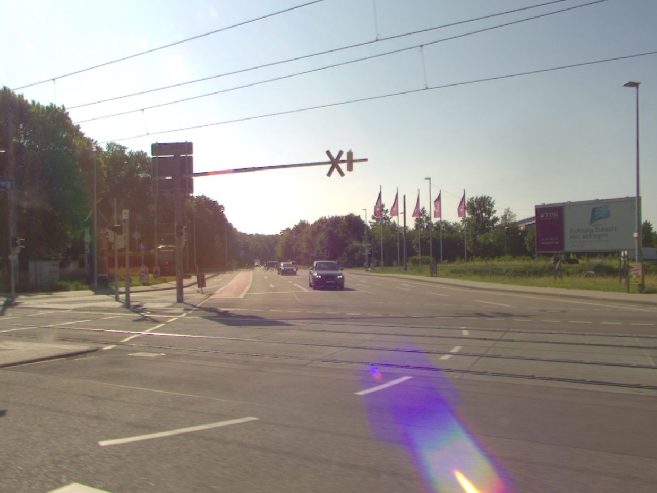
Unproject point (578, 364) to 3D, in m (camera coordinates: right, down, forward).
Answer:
(3.95, 1.81, 8.37)

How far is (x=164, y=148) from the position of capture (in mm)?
22304

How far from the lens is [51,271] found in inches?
1310

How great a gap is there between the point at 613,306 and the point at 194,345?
49.3 ft

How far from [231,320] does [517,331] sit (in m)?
7.70

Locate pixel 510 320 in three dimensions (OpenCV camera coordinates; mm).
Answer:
(4960, 1955, 14422)

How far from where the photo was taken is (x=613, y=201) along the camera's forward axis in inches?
1671

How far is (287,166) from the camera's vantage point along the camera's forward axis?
73.7 ft

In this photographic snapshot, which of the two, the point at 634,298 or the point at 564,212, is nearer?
the point at 634,298

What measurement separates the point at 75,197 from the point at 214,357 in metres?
49.4

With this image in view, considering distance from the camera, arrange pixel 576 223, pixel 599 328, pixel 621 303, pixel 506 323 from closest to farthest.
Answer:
1. pixel 599 328
2. pixel 506 323
3. pixel 621 303
4. pixel 576 223

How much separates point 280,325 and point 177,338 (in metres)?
3.01

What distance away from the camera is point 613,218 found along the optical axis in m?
42.5

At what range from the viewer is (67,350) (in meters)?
9.48

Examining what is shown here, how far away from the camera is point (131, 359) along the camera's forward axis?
877 cm

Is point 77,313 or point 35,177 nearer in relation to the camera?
point 77,313

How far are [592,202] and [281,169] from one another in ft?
103

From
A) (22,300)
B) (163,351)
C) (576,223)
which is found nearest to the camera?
(163,351)

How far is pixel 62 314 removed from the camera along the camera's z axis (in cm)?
1737

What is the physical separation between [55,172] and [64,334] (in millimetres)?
43578

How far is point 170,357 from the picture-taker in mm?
9072

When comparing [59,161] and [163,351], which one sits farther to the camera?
[59,161]

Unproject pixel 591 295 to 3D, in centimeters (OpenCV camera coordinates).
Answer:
(1145, 208, 2311)
